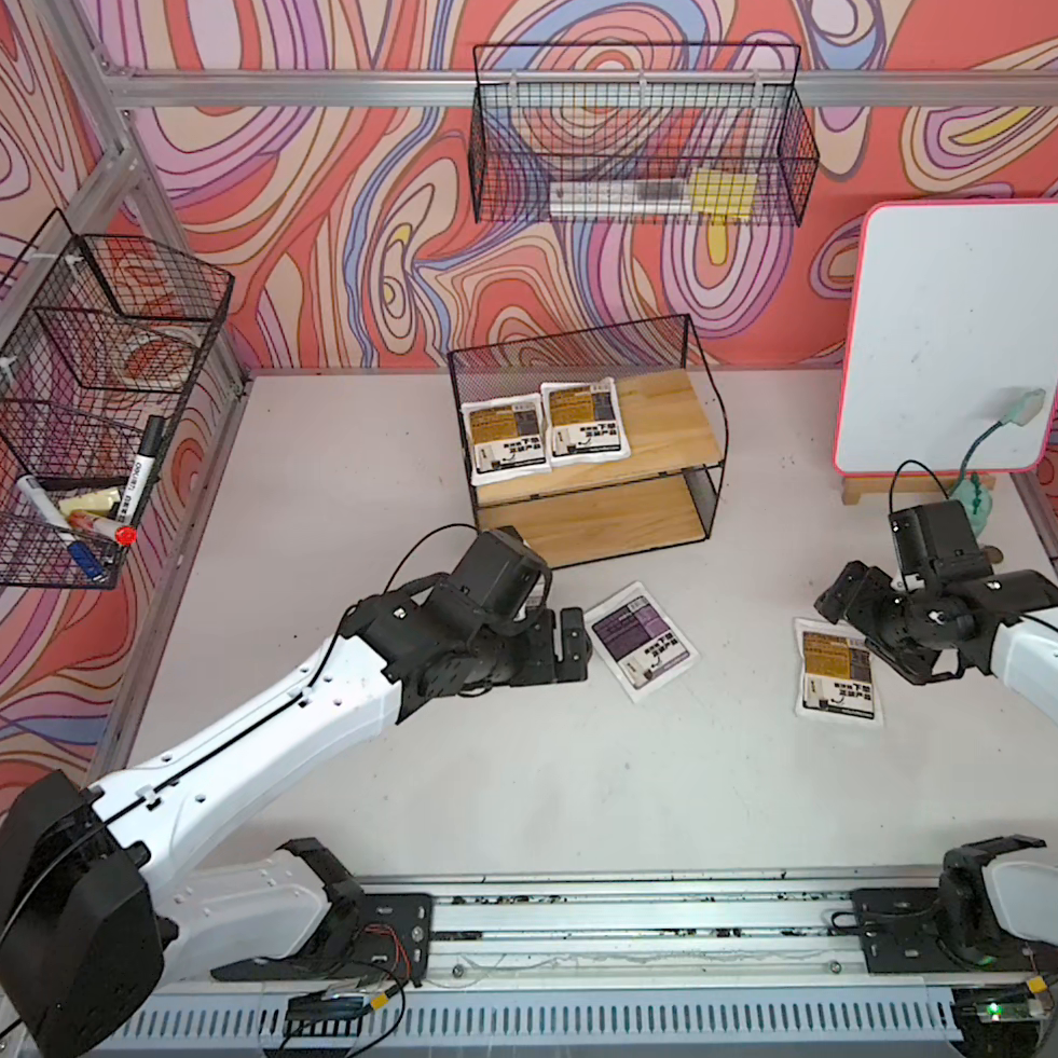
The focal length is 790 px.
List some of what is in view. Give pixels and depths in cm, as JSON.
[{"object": "pink framed whiteboard", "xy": [944, 330], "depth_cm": 96.3}]
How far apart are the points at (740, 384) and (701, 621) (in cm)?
41.8
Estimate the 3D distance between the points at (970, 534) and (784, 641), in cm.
32.4
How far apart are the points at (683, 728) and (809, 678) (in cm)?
15.5
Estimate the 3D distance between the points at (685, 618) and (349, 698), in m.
0.531
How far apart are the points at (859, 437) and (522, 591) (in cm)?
56.9
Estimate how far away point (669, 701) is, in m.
0.897
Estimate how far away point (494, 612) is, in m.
0.627
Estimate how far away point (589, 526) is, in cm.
103.1
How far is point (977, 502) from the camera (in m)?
0.957
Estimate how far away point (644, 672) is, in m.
0.911
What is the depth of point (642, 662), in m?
0.915
